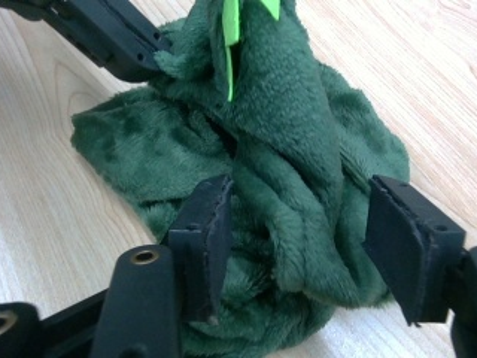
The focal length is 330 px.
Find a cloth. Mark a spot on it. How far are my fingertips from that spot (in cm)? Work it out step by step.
Where the fingertips would meet: pixel (297, 197), depth ≈ 11.2 cm
Cloth: pixel (300, 140), depth ≈ 11.7 cm
Forward = object depth − fingertip depth = 11.7 − 11.2 = 0.5 cm
Right of the fingertips ≈ 0.1 cm
Down from the fingertips ≈ -2.0 cm
Straight-line distance = √(forward² + right² + down²) = √(0.5² + 0.1² + (-2.0)²) = 2.1 cm
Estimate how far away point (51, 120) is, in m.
0.19
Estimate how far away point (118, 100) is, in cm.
16.8
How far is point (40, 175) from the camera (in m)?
0.17
